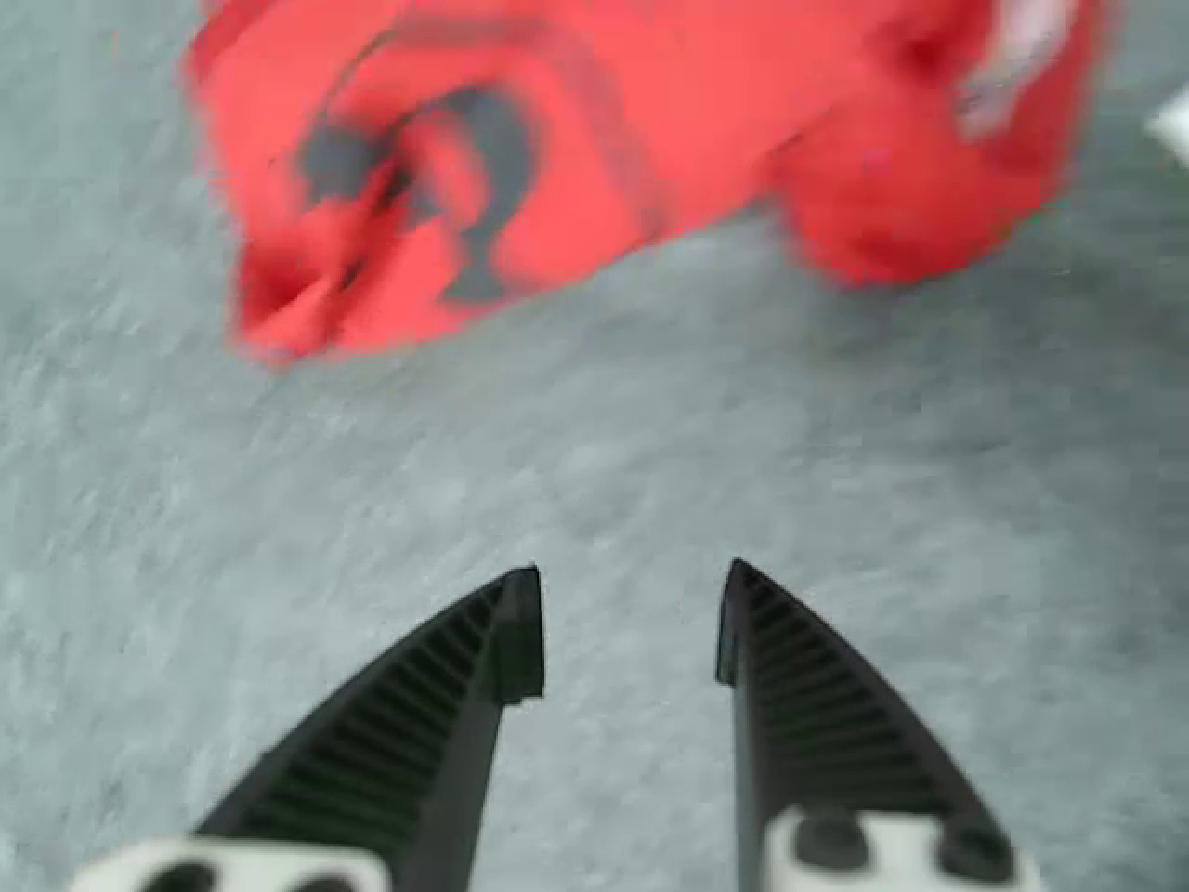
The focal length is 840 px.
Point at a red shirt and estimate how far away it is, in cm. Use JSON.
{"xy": [560, 131], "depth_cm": 19.6}
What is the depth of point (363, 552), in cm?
27.1
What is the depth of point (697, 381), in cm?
24.6
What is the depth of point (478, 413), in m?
0.260
